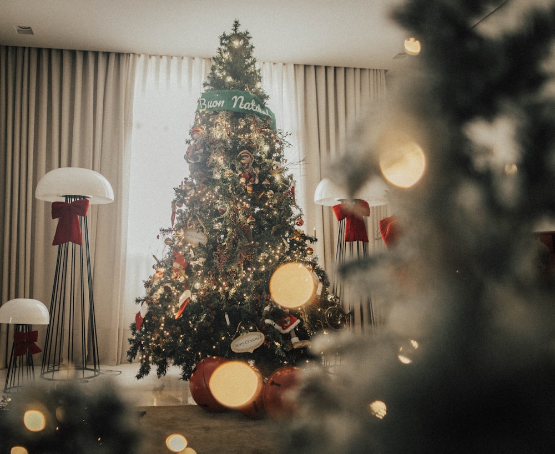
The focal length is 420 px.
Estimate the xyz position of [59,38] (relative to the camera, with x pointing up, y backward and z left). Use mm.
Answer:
(1709, -3791, 1970)

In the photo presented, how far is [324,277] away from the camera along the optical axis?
2711mm

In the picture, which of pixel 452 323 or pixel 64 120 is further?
pixel 64 120

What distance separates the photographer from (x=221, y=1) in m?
3.32

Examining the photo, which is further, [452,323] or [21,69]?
[21,69]

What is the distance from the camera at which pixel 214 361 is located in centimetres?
217

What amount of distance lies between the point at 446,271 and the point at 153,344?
8.28 ft

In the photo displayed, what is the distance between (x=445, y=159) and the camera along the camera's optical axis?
0.88 feet

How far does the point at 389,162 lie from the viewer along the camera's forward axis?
0.29 metres

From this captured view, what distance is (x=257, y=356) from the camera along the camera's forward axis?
2.40 meters

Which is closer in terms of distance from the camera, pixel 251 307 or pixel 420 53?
pixel 420 53

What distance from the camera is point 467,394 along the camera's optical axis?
244 mm

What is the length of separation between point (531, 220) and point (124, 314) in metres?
4.09

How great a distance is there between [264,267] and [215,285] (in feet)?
1.03

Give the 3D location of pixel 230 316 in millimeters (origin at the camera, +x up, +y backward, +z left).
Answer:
(-539, -2523, 282)

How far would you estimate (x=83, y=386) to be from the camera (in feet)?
1.59

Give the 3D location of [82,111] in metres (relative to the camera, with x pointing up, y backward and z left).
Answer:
(1.12, -4.07, 1.89)

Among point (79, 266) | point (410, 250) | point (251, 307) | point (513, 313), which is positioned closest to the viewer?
point (513, 313)

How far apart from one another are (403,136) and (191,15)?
12.3ft

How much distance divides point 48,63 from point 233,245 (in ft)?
9.57

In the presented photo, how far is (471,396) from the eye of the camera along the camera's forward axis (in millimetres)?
242

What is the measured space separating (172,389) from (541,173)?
2.96 metres

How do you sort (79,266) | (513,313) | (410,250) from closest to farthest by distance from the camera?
(513,313) < (410,250) < (79,266)
